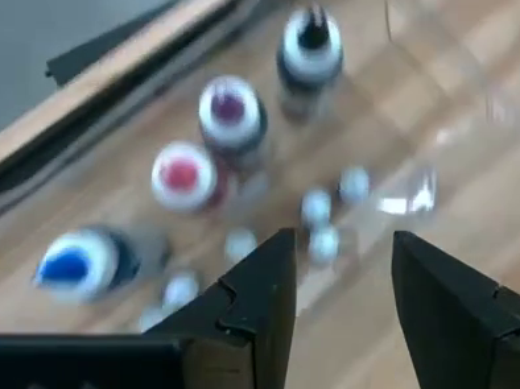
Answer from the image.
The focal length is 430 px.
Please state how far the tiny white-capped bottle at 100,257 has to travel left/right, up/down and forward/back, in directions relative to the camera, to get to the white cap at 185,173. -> right by 4 centimeters / up by 4 centimeters / back by 0 centimeters
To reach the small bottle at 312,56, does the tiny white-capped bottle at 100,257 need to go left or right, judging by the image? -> right
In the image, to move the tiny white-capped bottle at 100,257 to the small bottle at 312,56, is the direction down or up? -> up
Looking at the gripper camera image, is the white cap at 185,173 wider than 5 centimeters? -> no
